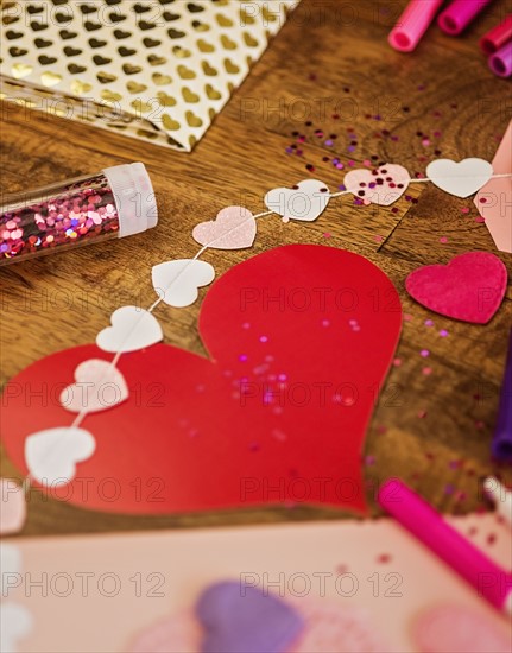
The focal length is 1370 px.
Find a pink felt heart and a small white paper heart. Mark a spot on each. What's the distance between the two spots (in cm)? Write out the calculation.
Pink felt heart: pixel (461, 286), depth: about 54.0 cm
Small white paper heart: pixel (57, 454), depth: about 49.3 cm
Gap in the image plane: about 16.4 cm
Depth gap = 54.0 - 49.3 = 4.7 cm
Total distance = sqrt(gap in the image plane^2 + depth gap^2) = sqrt(16.4^2 + 4.7^2) = 17.1 cm
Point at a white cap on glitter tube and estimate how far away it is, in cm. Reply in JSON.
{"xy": [132, 198], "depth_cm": 54.7}
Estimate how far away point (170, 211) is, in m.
0.568
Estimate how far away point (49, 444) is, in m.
0.495
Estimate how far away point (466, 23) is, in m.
0.641
